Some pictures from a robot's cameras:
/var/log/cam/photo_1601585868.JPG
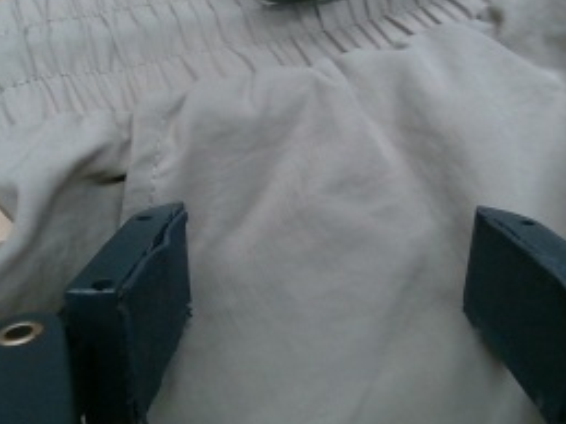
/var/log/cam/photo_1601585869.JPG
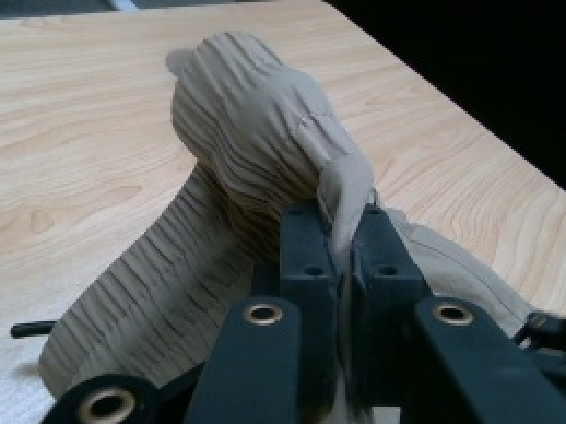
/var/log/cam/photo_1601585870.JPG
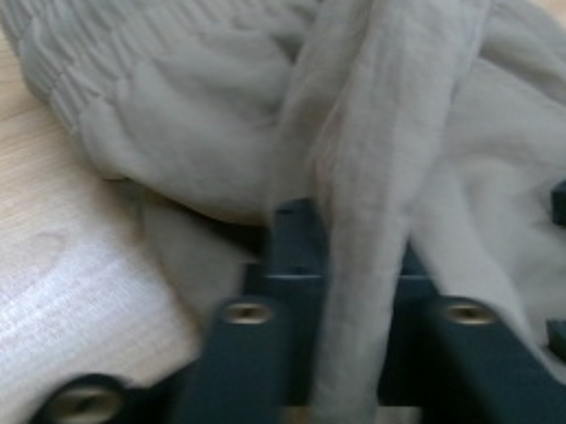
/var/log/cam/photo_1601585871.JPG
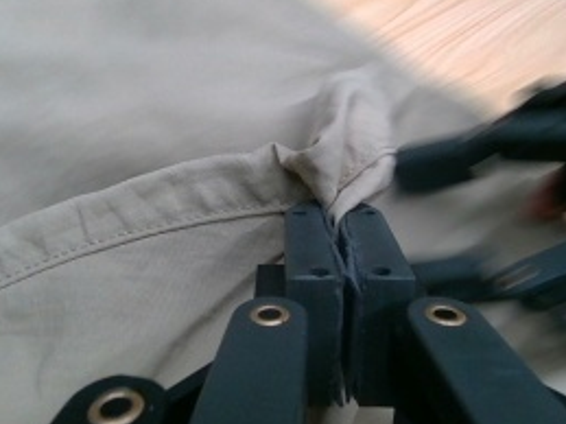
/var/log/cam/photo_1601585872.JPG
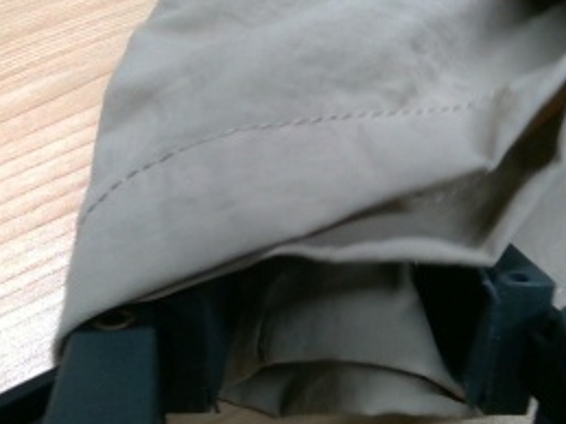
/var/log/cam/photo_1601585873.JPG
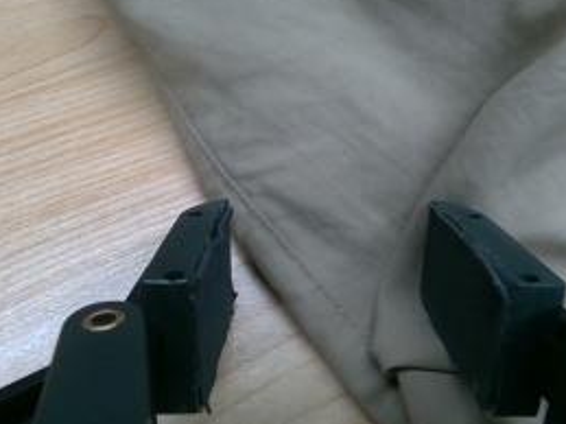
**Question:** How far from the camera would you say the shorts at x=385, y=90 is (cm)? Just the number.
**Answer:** 13.3

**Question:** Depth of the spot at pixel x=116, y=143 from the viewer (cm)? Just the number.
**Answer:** 12.9

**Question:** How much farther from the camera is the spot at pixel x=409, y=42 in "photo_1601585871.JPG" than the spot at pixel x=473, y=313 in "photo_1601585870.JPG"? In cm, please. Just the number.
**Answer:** 21.2

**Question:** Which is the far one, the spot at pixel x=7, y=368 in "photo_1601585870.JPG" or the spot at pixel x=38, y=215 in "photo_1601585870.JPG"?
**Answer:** spot at pixel x=38, y=215 in "photo_1601585870.JPG"

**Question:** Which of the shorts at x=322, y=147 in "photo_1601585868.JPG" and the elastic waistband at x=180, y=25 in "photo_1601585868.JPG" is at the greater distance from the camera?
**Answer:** elastic waistband

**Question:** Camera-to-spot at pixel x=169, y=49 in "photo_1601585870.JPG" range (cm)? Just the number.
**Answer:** 15.8

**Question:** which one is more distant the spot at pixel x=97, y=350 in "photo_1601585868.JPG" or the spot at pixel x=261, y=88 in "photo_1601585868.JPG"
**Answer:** spot at pixel x=261, y=88 in "photo_1601585868.JPG"

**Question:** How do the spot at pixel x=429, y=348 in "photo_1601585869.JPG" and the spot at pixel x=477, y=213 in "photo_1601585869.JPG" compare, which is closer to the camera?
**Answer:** spot at pixel x=429, y=348 in "photo_1601585869.JPG"

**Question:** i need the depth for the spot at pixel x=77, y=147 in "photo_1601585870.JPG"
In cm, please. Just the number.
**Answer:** 14.8

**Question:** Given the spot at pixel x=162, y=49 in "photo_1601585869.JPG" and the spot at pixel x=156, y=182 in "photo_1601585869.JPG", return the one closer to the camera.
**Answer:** spot at pixel x=156, y=182 in "photo_1601585869.JPG"

